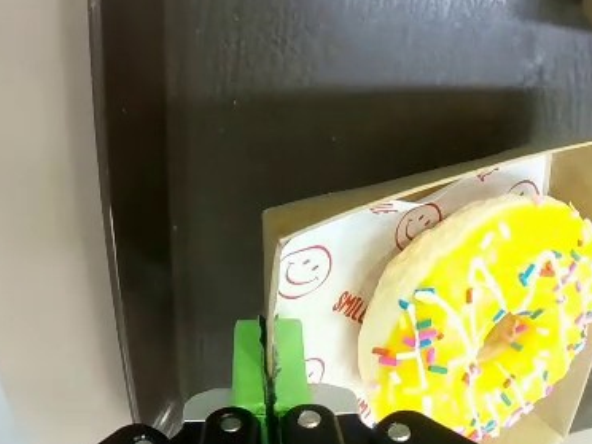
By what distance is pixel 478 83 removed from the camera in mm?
190

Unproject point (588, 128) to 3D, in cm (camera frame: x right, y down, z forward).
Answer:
(11.5, -3.5, 20.5)

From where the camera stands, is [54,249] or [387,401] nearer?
[387,401]

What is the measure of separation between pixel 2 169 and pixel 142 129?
0.197ft

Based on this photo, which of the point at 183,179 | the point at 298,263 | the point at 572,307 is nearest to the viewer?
the point at 298,263

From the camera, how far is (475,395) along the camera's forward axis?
0.569ft

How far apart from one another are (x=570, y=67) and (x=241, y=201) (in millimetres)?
131

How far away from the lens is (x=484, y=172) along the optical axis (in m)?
0.16

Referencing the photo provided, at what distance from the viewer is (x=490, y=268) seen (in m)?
0.16

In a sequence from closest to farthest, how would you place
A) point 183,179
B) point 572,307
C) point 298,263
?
1. point 298,263
2. point 572,307
3. point 183,179

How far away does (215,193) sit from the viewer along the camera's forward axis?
0.20 metres

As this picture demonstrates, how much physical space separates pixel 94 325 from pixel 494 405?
0.16m

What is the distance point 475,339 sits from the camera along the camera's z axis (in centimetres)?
16.0

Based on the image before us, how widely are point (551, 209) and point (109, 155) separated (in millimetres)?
132

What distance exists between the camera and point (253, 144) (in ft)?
0.63

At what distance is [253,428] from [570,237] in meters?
0.12

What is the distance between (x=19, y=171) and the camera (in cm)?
18.9

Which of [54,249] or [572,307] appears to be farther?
[54,249]

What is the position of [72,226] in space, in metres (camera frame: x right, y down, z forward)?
(-0.083, 0.003, 0.204)

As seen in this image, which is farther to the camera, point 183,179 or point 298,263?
point 183,179

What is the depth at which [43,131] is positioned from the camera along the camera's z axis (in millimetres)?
184

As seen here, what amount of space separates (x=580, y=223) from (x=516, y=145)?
49mm

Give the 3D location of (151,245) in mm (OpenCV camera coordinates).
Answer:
(-50, 9, 197)
